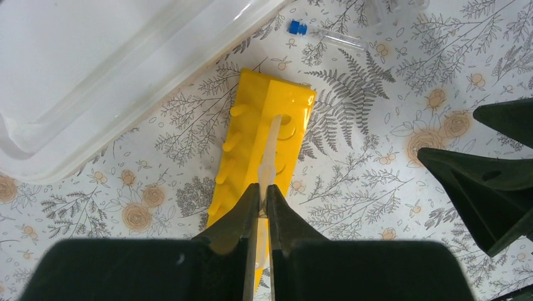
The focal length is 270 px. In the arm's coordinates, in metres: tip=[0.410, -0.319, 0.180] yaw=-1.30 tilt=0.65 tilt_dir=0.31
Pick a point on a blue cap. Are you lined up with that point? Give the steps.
Blue cap: at (296, 28)
Where the gripper would land, going straight down: (265, 179)
Error right in the picture ≈ 0.027 m
Error up in the picture ≈ 0.117 m
Picture right, in the arm's axes = (cos(yaw), sin(yaw)) = (cos(-1.30), sin(-1.30)) = (0.267, -0.964)
Picture up, in the arm's axes = (-sin(yaw), cos(yaw)) = (0.964, 0.267)
Move = error right × picture right + error up × picture up = 0.027 × (0.267, -0.964) + 0.117 × (0.964, 0.267) = (0.120, 0.005) m
Goal = tip + move = (0.410, -0.319) + (0.120, 0.005) = (0.530, -0.314) m
Distance to move = √(0.120² + 0.005²) = 0.120 m
Lined up (within 0.02 m)? 0.120 ≥ 0.02, so no
